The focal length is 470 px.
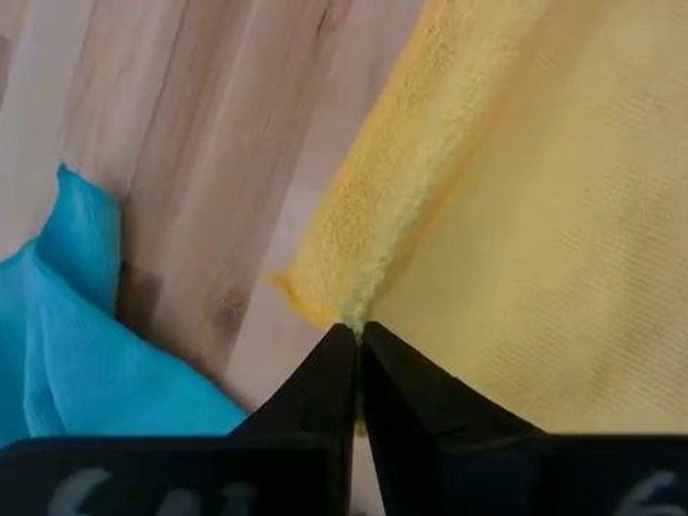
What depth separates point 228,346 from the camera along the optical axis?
0.624 ft

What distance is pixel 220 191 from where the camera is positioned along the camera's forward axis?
192 mm

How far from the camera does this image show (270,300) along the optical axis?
0.609 ft

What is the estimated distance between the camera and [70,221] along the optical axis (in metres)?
0.196

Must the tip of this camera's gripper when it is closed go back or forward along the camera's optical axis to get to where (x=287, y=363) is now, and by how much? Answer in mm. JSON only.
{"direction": "forward", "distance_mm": 73}

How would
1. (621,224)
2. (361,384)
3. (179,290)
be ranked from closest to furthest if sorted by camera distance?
(361,384) → (621,224) → (179,290)

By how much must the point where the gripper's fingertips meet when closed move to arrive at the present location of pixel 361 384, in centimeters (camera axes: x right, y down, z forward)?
(0.1, 0.5, -1.7)

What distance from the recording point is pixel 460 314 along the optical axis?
16.4 cm

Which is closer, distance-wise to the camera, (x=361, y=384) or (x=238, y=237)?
(x=361, y=384)

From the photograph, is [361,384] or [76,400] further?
[76,400]

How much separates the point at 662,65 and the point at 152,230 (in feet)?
0.644

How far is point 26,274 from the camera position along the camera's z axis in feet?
0.660

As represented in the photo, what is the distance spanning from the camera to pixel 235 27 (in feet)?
0.628

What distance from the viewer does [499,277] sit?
162mm

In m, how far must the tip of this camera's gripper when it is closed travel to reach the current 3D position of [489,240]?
0.076

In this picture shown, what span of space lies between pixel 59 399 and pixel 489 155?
194mm

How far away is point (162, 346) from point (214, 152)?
87mm

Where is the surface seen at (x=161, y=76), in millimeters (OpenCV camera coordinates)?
(-82, -81, 201)

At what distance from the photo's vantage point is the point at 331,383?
73 mm

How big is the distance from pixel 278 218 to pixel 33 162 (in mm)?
138

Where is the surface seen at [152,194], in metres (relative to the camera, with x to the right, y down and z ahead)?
(-0.085, -0.028, 0.201)

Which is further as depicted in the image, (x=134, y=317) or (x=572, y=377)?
(x=134, y=317)

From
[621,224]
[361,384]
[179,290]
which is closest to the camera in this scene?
[361,384]

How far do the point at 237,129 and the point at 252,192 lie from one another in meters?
0.028

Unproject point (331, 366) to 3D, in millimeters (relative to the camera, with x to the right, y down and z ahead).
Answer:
(-2, 19, 80)

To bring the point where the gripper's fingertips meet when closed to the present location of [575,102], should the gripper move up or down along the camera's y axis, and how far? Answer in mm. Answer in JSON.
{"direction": "up", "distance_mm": 71}
